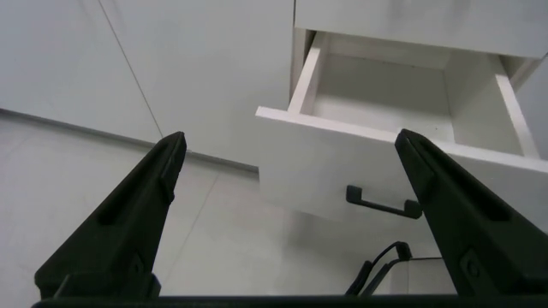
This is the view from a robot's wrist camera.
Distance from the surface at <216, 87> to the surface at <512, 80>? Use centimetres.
54.8 centimetres.
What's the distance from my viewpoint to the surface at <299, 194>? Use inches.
17.5 inches.
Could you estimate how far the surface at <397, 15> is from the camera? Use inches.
16.7 inches.
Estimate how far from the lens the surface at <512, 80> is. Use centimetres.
45.6 centimetres.
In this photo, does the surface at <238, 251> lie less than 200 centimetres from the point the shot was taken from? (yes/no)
Yes.
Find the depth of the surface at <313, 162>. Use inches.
14.7 inches.
